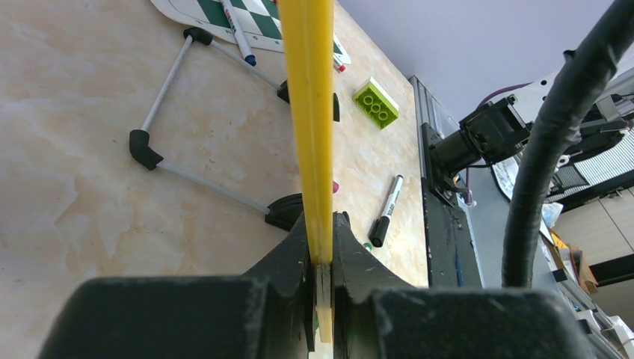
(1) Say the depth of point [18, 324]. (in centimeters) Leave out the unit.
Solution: 12.5
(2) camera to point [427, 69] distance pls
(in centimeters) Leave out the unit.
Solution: 78.4
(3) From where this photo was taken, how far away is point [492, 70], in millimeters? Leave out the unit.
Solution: 760
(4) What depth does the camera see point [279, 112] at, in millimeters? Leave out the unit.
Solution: 319
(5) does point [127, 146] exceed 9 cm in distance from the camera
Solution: Yes
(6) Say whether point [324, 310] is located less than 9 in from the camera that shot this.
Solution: Yes
